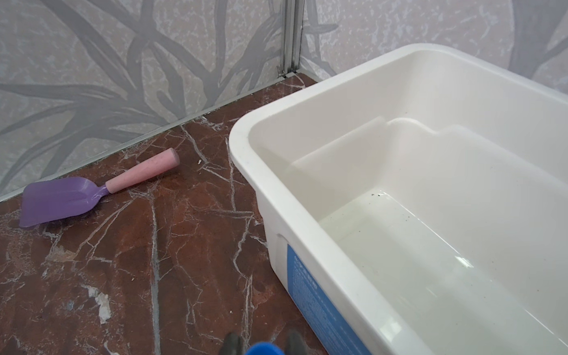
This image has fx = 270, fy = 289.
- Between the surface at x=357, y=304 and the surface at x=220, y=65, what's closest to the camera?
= surface at x=357, y=304
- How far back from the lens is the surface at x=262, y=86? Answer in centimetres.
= 64.1
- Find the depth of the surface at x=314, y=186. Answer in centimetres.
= 29.0
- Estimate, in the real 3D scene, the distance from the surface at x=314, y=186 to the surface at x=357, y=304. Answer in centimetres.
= 17.6
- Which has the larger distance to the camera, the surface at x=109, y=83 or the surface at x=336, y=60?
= surface at x=336, y=60
